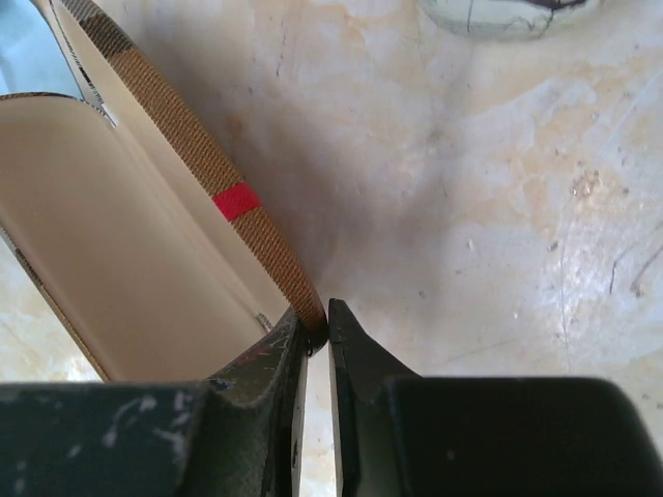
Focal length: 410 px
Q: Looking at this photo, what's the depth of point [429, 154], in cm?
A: Point [429, 154] sits about 14.9 cm away.
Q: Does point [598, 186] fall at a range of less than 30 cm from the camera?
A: yes
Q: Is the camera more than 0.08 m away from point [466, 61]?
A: yes
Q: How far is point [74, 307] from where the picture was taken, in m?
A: It's about 0.148 m away.
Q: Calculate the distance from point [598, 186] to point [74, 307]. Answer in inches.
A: They're about 7.4 in apart.
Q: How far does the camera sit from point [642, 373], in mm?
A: About 142 mm.
